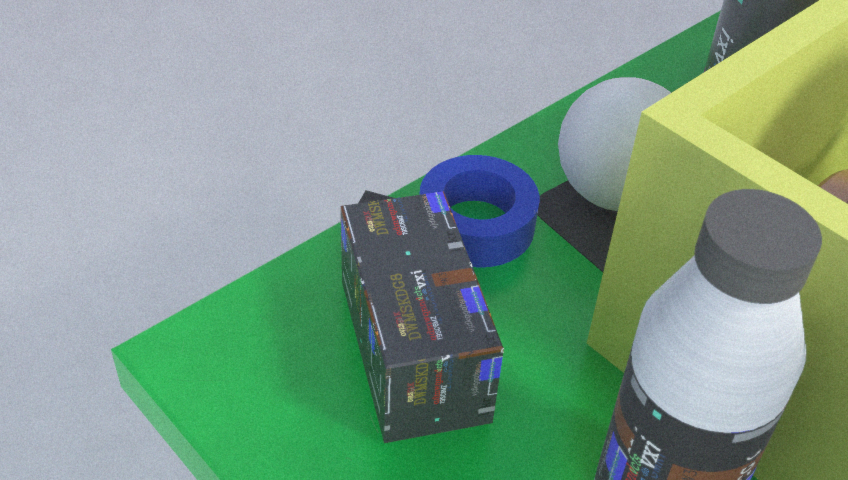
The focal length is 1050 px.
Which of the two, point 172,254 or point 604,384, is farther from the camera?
point 172,254

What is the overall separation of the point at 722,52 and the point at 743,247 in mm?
273

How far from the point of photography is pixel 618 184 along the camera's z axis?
45.2 cm

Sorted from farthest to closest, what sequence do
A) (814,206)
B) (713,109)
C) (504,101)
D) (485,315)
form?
(504,101), (485,315), (713,109), (814,206)

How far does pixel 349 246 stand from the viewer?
0.407 metres

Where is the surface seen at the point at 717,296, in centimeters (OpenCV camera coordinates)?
(7.8, 1.5, 28.0)

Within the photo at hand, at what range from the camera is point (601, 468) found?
0.356 metres

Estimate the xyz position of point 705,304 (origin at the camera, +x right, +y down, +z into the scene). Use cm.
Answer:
(7.6, 1.7, 28.3)

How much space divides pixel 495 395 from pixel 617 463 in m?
0.063

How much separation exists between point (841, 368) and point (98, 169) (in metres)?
1.198

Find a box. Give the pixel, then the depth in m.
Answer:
(419, 317), 0.376 m

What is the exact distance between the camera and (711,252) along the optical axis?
27.3 cm

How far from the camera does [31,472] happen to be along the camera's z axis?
3.482ft

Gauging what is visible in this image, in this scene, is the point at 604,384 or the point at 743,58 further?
the point at 604,384

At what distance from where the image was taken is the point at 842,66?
16.36 inches

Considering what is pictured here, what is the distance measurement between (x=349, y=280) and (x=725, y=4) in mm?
236

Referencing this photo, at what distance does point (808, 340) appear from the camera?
0.337 meters

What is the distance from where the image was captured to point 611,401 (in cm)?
41.1
